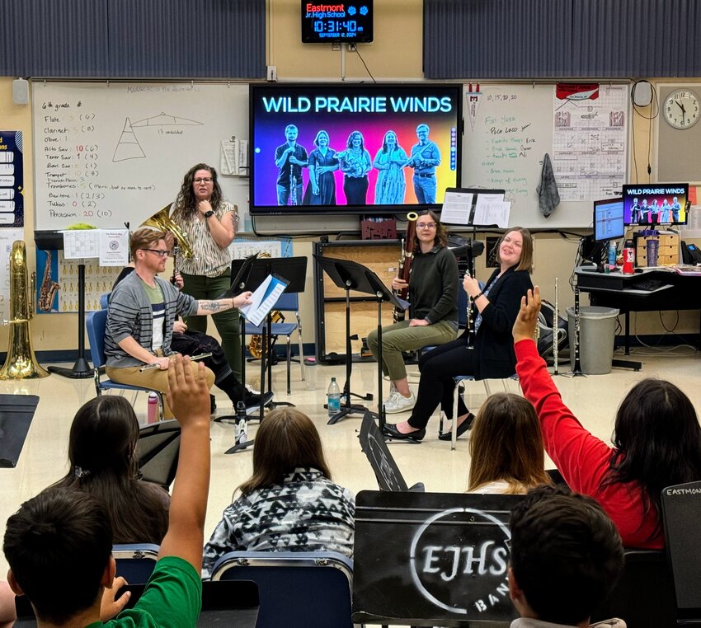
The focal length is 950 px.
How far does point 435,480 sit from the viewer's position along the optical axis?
5113 mm

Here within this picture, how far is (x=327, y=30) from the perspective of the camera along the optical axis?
804 cm

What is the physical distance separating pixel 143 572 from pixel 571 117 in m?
6.96

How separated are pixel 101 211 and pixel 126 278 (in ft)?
9.12

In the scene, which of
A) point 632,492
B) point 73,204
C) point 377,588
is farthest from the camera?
point 73,204

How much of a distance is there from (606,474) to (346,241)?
223 inches

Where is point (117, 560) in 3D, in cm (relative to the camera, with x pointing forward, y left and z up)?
(241, 59, -62)

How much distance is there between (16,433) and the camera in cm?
249

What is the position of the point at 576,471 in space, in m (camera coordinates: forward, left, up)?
(2.69, -0.64, -0.44)

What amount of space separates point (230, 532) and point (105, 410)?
0.53m

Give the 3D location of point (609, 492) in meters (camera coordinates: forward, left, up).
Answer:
(2.53, -0.69, -0.47)

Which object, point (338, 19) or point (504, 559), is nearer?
point (504, 559)

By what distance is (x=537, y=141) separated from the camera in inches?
332

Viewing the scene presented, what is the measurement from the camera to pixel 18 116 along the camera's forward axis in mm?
7793

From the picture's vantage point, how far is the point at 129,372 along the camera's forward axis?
5344 millimetres

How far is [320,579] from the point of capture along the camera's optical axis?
235 centimetres

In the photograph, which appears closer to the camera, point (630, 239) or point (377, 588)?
point (377, 588)

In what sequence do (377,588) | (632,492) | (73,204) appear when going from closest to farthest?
1. (377,588)
2. (632,492)
3. (73,204)

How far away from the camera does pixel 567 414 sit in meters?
2.84

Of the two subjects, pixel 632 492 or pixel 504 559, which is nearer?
pixel 504 559

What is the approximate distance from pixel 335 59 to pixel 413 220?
2.51 m

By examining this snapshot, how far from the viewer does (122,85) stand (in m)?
7.92

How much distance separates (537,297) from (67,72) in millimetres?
5889
